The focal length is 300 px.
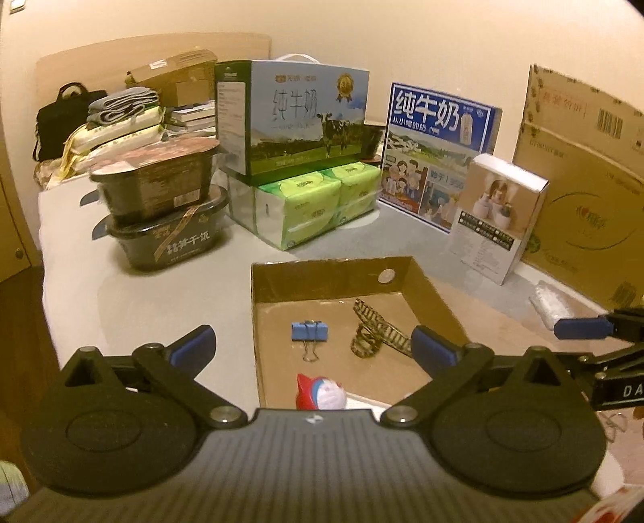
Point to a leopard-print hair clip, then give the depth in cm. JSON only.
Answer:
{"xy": [374, 334], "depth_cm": 34.9}

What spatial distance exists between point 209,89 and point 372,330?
119.3 cm

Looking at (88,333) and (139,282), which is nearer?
(88,333)

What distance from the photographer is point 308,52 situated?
1.377 meters

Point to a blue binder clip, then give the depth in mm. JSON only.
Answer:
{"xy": [309, 332], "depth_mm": 330}

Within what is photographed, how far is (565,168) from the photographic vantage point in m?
0.391

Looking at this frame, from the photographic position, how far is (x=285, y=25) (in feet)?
4.537

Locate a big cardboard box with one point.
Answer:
(583,193)

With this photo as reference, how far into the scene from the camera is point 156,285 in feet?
1.287

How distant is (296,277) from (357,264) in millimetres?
77

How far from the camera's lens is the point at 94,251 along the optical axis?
44.0 cm

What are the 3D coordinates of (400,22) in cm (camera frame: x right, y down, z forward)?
(37.1, -100.6, 97.3)

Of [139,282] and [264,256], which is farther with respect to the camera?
[264,256]

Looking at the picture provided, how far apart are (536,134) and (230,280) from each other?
0.593 m

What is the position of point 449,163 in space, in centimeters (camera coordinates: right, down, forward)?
(26.2, -17.8, 52.4)

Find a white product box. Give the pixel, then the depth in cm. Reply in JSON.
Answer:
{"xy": [495, 225], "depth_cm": 42.7}

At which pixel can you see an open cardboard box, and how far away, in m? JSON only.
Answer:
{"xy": [334, 277], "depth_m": 0.377}

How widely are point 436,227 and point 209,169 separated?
0.457 meters

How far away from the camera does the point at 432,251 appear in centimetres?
52.0

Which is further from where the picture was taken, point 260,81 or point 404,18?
point 404,18

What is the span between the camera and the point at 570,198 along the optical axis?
0.403 metres

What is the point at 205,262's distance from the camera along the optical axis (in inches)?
17.59

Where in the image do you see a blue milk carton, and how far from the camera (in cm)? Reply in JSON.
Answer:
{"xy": [438, 149], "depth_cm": 52.8}
